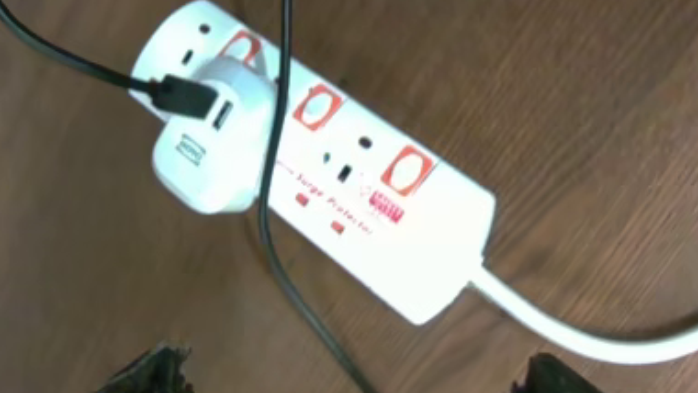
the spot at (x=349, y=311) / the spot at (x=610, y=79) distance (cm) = 16.6
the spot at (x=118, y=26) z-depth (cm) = 36.4
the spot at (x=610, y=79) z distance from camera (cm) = 26.4
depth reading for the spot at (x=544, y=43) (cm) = 27.5
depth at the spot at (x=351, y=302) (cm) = 30.5
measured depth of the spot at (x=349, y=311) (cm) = 30.5
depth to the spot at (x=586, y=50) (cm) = 26.8
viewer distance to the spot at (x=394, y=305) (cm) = 27.0
